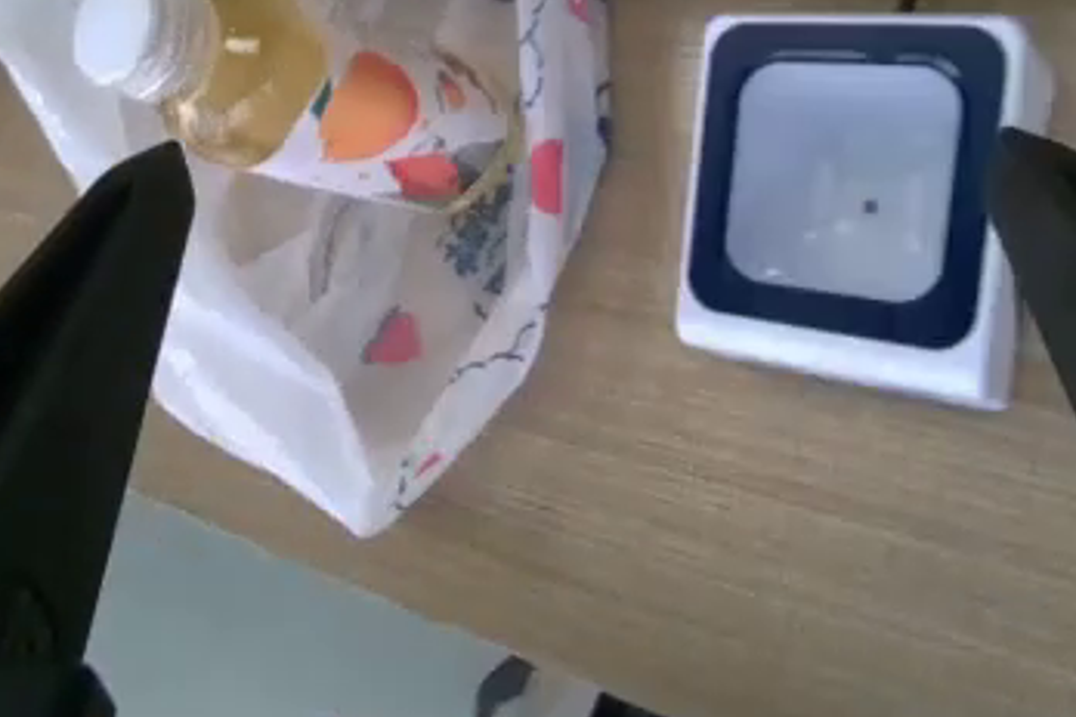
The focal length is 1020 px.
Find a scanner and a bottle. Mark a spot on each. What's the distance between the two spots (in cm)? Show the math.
Scanner: pixel (861, 211), depth: about 28.7 cm
Bottle: pixel (245, 60), depth: about 32.0 cm
Difference in the image plane: about 18.9 cm
Depth difference = 32.0 - 28.7 = 3.3 cm
Total distance = sqrt(difference in the image plane^2 + depth difference^2) = sqrt(18.9^2 + 3.3^2) = 19.2 cm
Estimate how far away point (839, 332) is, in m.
0.288
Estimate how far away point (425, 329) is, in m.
0.437
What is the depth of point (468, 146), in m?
0.405
